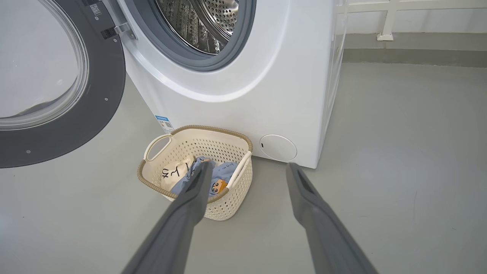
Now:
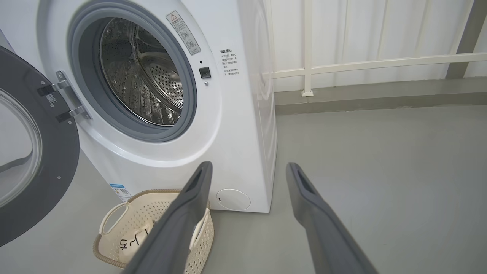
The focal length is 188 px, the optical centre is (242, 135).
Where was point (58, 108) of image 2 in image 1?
[103, 22]
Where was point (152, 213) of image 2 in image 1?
[193, 150]
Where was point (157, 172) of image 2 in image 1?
[200, 107]
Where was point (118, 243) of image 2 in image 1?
[160, 172]
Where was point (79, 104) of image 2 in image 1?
[124, 20]
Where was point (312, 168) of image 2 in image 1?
[375, 129]
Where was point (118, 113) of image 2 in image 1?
[162, 35]
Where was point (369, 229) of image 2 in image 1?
[439, 210]
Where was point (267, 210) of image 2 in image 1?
[314, 165]
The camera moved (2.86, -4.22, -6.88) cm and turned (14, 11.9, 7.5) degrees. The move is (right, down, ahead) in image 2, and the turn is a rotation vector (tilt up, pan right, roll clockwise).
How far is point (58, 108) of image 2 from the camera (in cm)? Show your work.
Same point in image 1: (103, 22)
Lens distortion: too large to triangulate
Depth: about 45.5 cm
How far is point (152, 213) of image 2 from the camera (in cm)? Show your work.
Same point in image 1: (193, 150)
Lens distortion: small
Corrected for the turn = (193, 150) rotated by (-14, -11.9, -7.5) degrees = (150, 212)
Parallax in x = 150 - 152 = -2 px, too small to triangulate
Depth: about 61.0 cm
